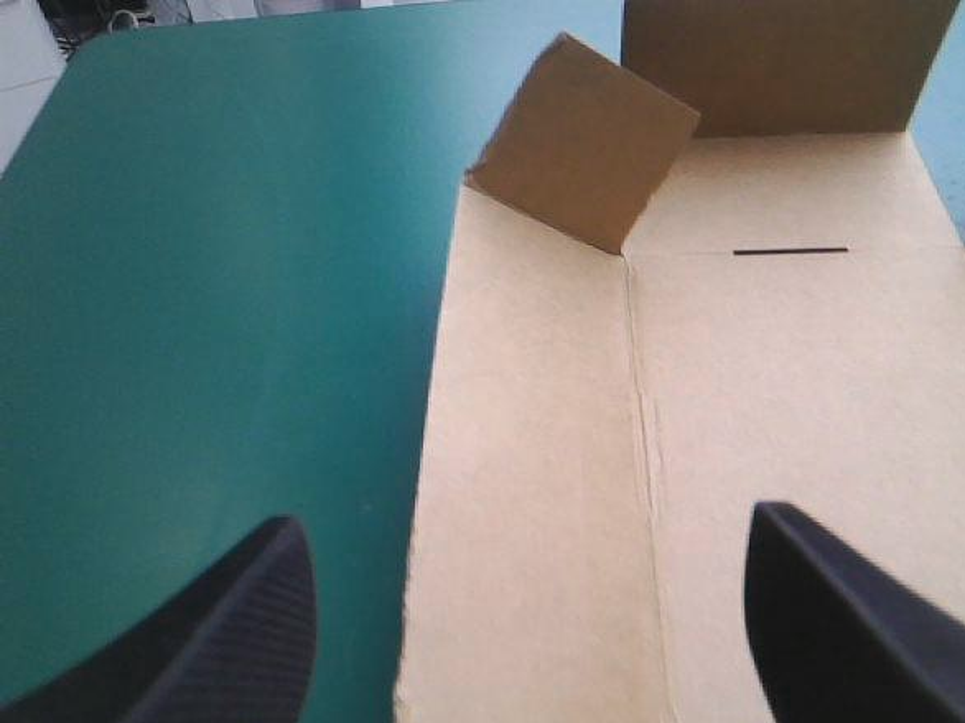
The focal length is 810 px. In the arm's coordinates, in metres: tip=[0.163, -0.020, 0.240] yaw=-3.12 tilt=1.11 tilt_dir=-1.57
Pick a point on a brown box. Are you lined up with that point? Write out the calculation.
Brown box: pixel (791, 429)
Spot straight below the gripper: below the picture
Offset right in the picture ≈ 0.120 m
Offset up in the picture ≈ 0.154 m
Picture right, in the arm's axes = (cos(yaw), sin(yaw)) = (cos(-3.12), sin(-3.12)) = (-1.000, -0.022)
Picture up, in the arm's axes = (-sin(yaw), cos(yaw)) = (0.022, -1.000)
Move = offset right · picture right + offset up · picture up = 0.120 · (-1.000, -0.022) + 0.154 · (0.022, -1.000) = (-0.117, -0.157) m
Goal = tip + move = (0.163, -0.020) + (-0.117, -0.157) = (0.046, -0.177) m
Distance to move = √((-0.117)² + (-0.157)²) = 0.196 m
Lined up (within 0.02 m)? 0.196 ≥ 0.02, so no
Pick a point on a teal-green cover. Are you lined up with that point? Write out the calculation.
Teal-green cover: pixel (200, 247)
Spot straight below the gripper: below the picture
Offset right in the picture ≈ -0.171 m
Offset up in the picture ≈ 0.299 m
Picture right, in the arm's axes = (cos(yaw), sin(yaw)) = (cos(-3.12), sin(-3.12)) = (-1.000, -0.022)
Picture up, in the arm's axes = (-sin(yaw), cos(yaw)) = (0.022, -1.000)
Move = offset right · picture right + offset up · picture up = -0.171 · (-1.000, -0.022) + 0.299 · (0.022, -1.000) = (0.178, -0.295) m
Goal = tip + move = (0.163, -0.020) + (0.178, -0.295) = (0.341, -0.315) m
Distance to move = √(0.178² + (-0.295)²) = 0.345 m
Lined up (within 0.02 m)? 0.345 ≥ 0.02, so no
